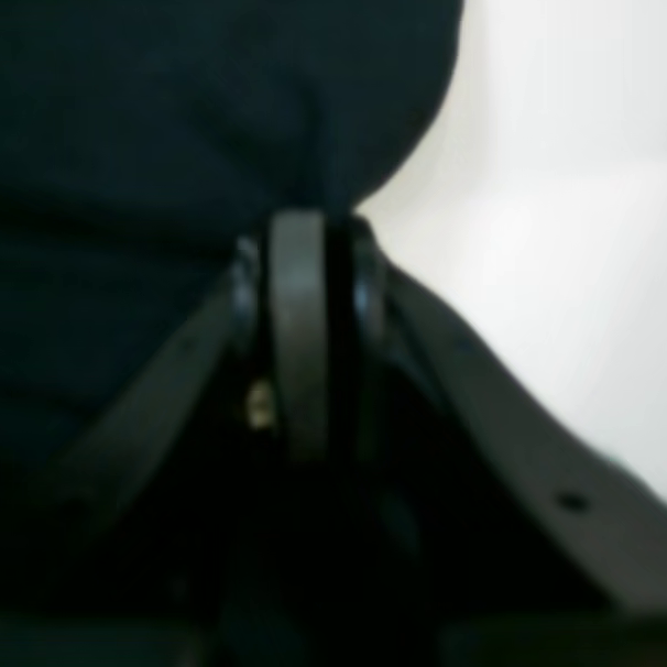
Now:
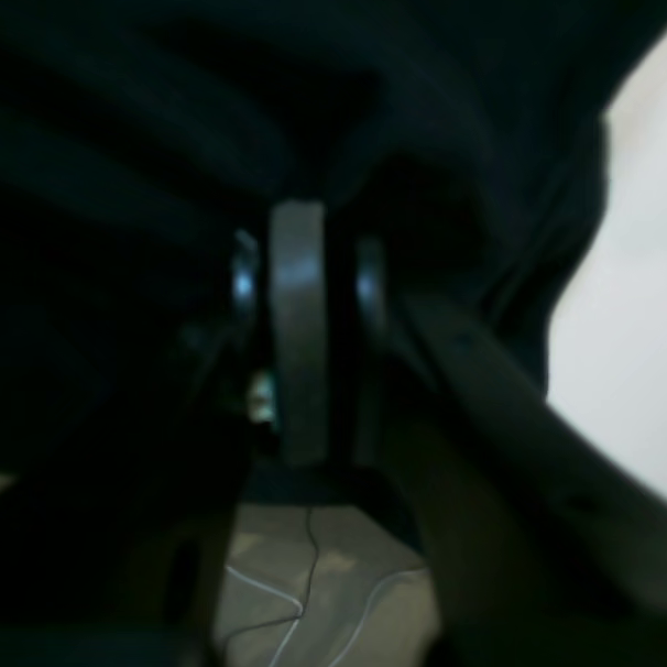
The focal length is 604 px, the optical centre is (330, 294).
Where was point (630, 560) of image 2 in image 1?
on the gripper
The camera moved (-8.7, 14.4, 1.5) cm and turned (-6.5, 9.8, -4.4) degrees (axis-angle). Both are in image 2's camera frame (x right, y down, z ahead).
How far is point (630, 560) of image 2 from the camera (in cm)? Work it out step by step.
In image 1: it moves with the camera, so can't triangulate
Estimated depth ~ 5.0 cm
